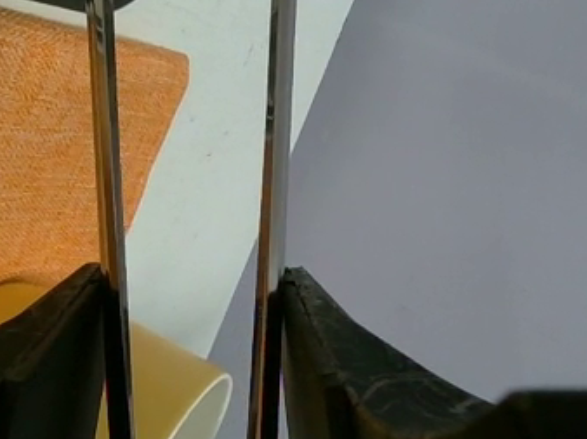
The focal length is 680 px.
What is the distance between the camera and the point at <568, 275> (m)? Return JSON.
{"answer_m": 0.631}
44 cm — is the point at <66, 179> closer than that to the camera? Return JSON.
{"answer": true}
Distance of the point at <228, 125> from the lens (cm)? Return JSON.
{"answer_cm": 45.4}
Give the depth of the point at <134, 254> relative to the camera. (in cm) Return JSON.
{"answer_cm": 40.5}
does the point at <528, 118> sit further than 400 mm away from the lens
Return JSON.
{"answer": true}
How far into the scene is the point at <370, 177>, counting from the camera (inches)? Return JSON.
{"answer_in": 26.0}
